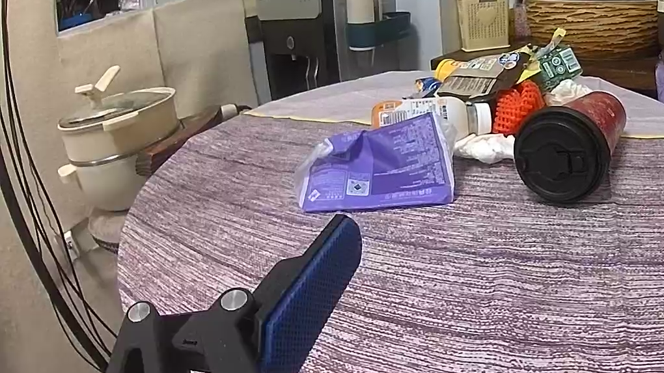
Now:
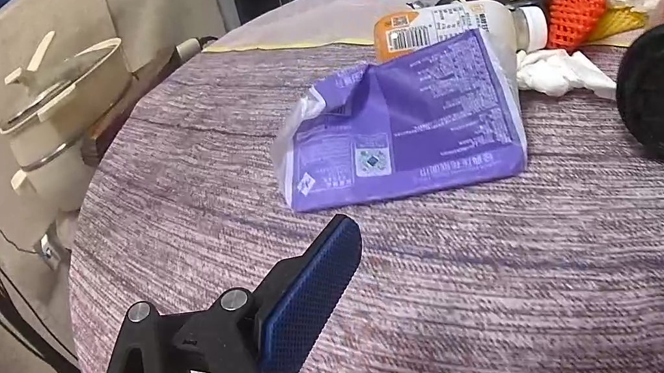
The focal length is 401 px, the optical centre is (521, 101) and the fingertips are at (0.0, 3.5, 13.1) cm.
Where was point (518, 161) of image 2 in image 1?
[447, 195]
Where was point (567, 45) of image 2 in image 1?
[505, 130]
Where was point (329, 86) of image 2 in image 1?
[337, 139]
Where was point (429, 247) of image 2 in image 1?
[380, 234]
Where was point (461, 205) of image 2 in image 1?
[406, 216]
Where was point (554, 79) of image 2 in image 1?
[486, 151]
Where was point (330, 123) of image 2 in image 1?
[335, 162]
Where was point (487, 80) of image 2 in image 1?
[434, 145]
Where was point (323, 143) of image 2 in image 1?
[328, 174]
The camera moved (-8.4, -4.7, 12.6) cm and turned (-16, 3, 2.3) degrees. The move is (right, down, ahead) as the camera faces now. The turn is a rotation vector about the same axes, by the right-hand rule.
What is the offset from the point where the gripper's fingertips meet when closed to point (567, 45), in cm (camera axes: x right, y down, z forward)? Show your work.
Match in image 1: (505, 130)
Lens distortion: small
Without the rotation = (505, 130) rotated by (16, -3, -2.3) degrees = (482, 18)
Parallax in x = 482 − 567 = -85 px
Pixels from centre = 482 − 521 = -39 px
Depth = (focal length × move right − pixels from centre × move ahead) / parallax = (401 × (-8.4) − (-39) × 12.6) / (-85) = (-3368.4 − (-491.4)) / (-85) = -2877 / (-85) = 33.8 cm
Right of the camera = (x − centre x) × depth / focal length = (567 − 521) × 33.8 / 401 = 3.9 cm
Down from the camera = (y − centre y) × depth / focal length = (45 − 101) × 33.8 / 401 = -4.7 cm
Offset = (right, down, depth) − fingertips = (3.9, -4.7, 33.8) − (0.0, 3.5, 13.1) = (3.9, -8.2, 20.7) cm
If I closed now, would that point be between the fingertips? no
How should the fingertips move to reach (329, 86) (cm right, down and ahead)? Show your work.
Match in image 1: (337, 139)
Lens distortion: too large to triangulate
Depth by eye ≈ 23.8 cm
Right of the camera ≈ -12.5 cm
Down from the camera ≈ -1.0 cm
Offset = (right, down, depth) − fingertips = (-12.5, -1.0, 23.8) − (0.0, 3.5, 13.1) = (-12.5, -4.5, 10.7) cm
If I closed now, would that point be between the fingertips? no
